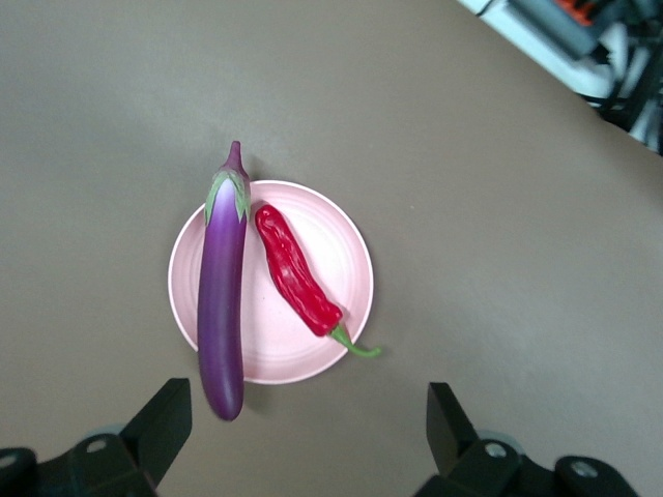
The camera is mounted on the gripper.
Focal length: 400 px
- Looking at the gripper camera image, is the eggplant wider than 9 cm?
A) No
B) Yes
- A
- Toward which side of the frame must the eggplant be moved to get to the plate located at (337, 254)? Select left or right.
A) left
B) right
- B
- Along the camera's axes, how far is it from the plate located at (337, 254) to the chili located at (295, 282) in each of left/right, up/down and forward/back?
A) left 3.9 cm, down 2.6 cm, back 2.2 cm
B) right 3.9 cm, down 2.6 cm, back 2.2 cm
C) left 3.9 cm, up 2.6 cm, back 2.2 cm
D) right 3.9 cm, up 2.6 cm, back 2.2 cm
- A
